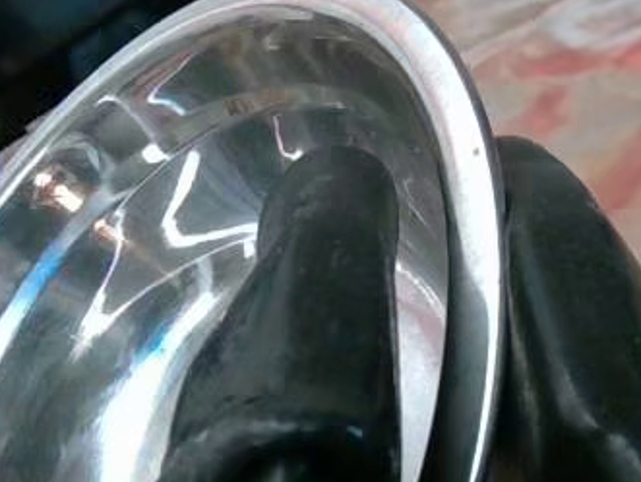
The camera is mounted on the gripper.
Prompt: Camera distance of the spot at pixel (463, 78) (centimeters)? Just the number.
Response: 9.0

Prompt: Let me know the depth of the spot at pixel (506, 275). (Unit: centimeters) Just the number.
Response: 6.8

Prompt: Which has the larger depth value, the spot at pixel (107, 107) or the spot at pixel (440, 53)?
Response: spot at pixel (107, 107)

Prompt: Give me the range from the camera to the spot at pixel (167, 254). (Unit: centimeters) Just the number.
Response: 17.3

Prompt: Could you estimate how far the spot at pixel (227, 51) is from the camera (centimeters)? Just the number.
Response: 14.8

